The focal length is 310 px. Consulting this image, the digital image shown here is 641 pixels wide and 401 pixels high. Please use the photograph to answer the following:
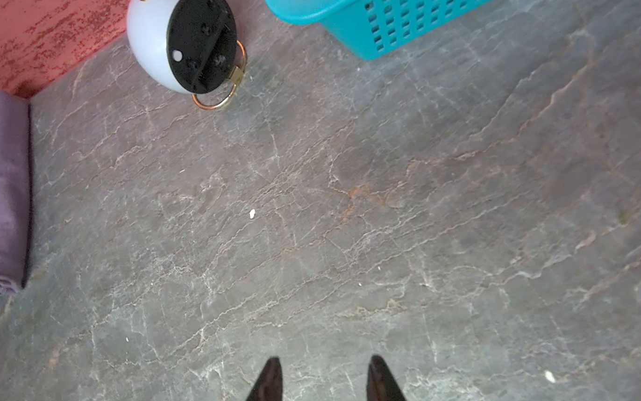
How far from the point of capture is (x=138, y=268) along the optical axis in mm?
318

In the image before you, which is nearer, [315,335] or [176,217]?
[315,335]

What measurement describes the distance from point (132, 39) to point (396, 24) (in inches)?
8.11

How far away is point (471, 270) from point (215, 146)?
248 mm

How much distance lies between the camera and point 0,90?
43.2 cm

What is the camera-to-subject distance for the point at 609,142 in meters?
0.196

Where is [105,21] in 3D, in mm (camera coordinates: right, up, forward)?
(-289, 224, 420)

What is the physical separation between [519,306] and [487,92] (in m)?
0.139

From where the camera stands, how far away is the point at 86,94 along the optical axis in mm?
414

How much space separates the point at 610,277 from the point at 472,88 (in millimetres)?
141

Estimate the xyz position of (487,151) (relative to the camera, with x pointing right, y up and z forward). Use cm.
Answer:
(11.8, 3.2, 22.1)

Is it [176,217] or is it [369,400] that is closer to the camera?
[369,400]

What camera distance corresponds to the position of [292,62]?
11.80 inches

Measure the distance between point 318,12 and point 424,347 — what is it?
0.203 m

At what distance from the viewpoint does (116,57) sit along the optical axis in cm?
40.5

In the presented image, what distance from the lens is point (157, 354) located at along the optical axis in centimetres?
28.8

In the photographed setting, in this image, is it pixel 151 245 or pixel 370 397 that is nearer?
pixel 370 397

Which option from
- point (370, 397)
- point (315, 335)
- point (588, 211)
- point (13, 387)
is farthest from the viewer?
point (13, 387)

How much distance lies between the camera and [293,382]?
23.7cm

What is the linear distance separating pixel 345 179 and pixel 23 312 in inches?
16.30

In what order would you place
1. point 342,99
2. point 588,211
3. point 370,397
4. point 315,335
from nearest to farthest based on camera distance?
point 370,397 < point 588,211 < point 315,335 < point 342,99

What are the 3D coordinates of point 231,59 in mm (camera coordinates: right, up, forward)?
(-86, 127, 303)

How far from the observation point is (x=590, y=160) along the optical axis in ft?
0.650
